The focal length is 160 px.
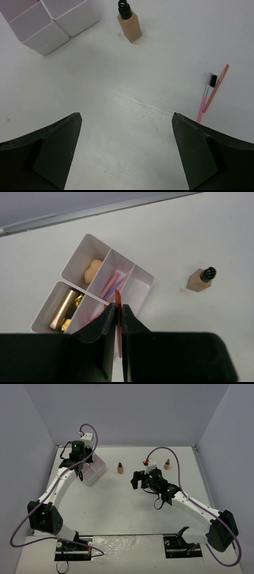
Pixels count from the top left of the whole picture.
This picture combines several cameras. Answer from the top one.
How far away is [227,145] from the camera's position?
0.223 feet

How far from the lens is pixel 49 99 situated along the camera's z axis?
1.248ft

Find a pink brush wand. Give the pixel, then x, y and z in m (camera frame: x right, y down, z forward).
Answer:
(204, 101), at (0.149, 0.013, 0.293)

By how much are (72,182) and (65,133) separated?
264 mm

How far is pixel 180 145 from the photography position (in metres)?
0.12

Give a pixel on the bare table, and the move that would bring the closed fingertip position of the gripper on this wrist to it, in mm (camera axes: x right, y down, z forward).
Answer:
[130, 107], offset (11, 6, 178)

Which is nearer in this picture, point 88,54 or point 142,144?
point 142,144

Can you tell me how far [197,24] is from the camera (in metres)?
0.34

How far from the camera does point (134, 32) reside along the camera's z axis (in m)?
0.34

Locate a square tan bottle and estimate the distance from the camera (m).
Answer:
[130,24], 0.309 m

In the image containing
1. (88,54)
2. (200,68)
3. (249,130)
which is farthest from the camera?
(88,54)

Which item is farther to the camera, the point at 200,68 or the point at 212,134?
the point at 200,68

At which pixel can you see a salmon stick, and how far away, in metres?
(212, 96), 0.293 metres

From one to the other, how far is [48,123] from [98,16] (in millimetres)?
290

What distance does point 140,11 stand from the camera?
37.8 centimetres

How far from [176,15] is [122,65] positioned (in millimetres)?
167

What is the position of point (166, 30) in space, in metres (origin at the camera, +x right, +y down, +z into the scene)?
(0.092, -0.143, 0.349)

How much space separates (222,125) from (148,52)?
20.7 centimetres

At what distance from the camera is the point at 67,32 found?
38.5cm

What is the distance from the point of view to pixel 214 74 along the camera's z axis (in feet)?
0.99

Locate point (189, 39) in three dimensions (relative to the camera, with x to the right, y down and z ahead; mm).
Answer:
(135, -117, 331)
